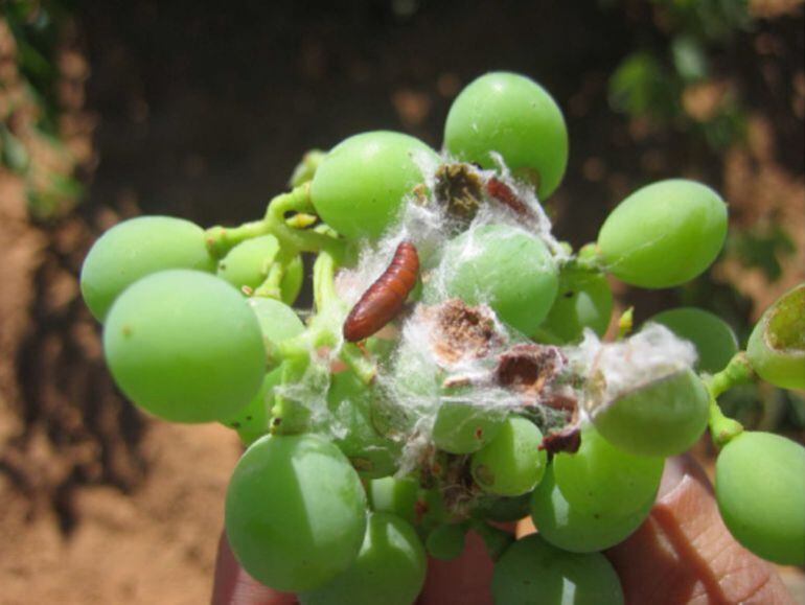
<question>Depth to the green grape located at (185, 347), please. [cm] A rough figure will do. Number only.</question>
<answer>11</answer>
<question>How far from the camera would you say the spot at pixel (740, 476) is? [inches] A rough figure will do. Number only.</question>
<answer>5</answer>
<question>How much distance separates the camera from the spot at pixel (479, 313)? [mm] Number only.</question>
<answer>127</answer>
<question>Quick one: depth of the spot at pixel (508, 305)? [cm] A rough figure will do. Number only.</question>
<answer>13</answer>
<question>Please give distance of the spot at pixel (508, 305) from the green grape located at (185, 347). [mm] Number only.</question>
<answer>36</answer>
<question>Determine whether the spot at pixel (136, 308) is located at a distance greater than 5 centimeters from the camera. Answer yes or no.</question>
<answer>Yes</answer>
